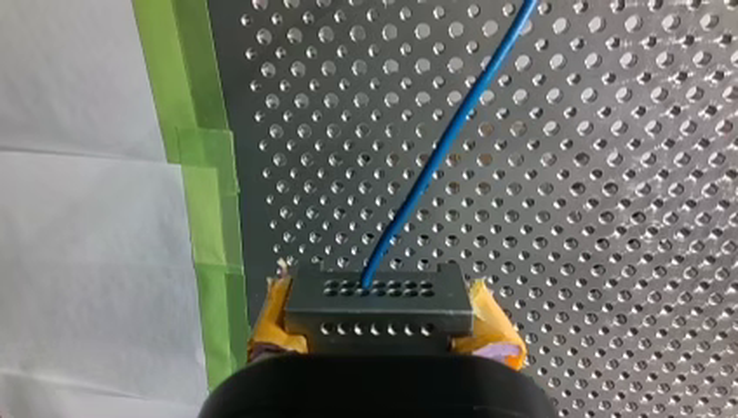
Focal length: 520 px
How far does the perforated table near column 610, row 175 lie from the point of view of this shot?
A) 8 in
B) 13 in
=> B
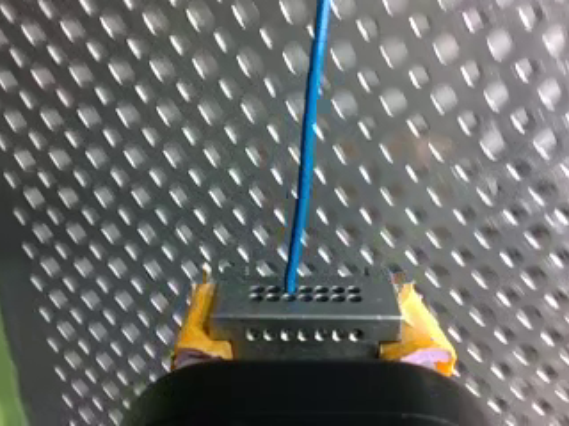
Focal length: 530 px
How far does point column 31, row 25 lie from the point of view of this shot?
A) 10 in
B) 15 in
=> A
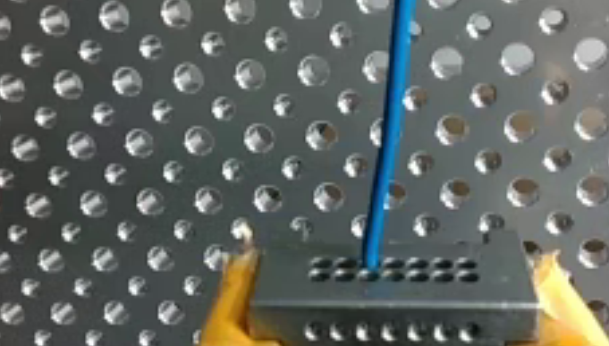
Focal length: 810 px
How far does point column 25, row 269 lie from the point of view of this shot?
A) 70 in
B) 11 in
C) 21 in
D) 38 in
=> B
